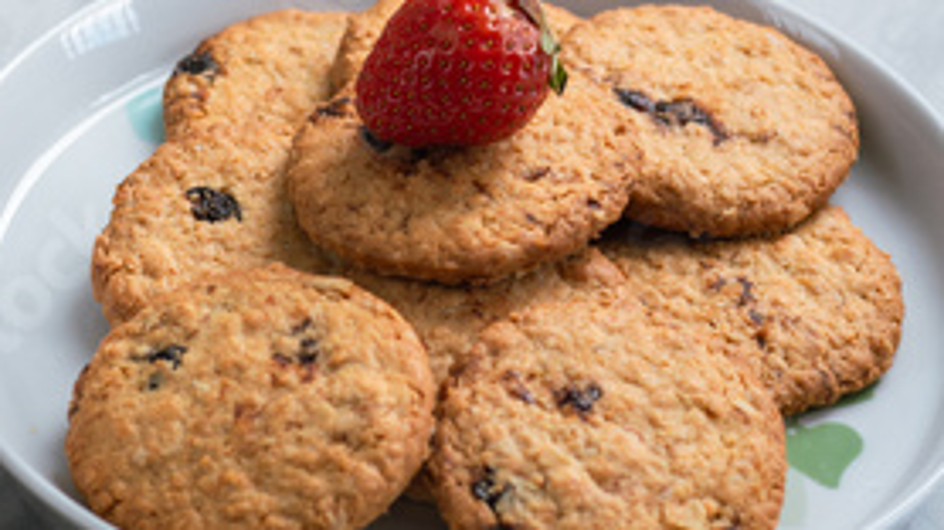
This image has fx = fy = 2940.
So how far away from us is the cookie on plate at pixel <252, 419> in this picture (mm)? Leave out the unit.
454
